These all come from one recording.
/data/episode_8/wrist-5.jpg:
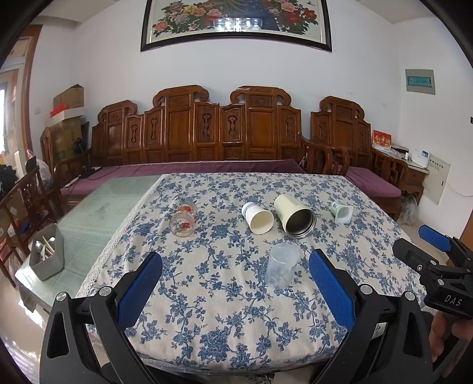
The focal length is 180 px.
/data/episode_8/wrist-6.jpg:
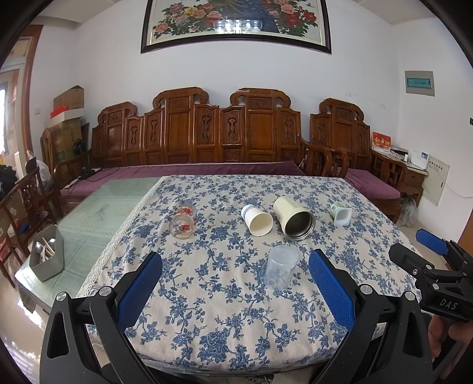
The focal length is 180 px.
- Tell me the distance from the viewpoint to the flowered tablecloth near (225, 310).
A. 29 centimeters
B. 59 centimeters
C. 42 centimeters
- A.
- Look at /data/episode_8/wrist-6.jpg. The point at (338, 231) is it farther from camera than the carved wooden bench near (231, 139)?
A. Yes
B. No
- B.
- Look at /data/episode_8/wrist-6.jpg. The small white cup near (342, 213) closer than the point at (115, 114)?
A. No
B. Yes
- B.
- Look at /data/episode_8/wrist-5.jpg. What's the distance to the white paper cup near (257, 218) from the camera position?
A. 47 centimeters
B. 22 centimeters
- A.
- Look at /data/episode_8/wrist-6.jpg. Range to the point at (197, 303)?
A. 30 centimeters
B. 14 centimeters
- A.
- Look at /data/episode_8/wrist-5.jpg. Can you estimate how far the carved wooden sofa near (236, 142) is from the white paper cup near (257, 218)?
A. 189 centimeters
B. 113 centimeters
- B.
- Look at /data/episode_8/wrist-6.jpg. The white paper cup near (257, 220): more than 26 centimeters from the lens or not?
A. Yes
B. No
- A.
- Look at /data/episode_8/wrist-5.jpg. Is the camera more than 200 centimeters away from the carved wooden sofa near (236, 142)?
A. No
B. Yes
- A.
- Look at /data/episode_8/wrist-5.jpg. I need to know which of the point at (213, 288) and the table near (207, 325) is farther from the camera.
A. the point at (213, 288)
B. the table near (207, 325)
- A.
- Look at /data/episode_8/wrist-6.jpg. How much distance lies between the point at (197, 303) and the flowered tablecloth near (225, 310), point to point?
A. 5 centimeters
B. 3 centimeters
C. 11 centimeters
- A.
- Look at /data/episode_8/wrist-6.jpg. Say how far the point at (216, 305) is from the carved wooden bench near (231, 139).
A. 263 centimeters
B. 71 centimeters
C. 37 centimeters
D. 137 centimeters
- D.
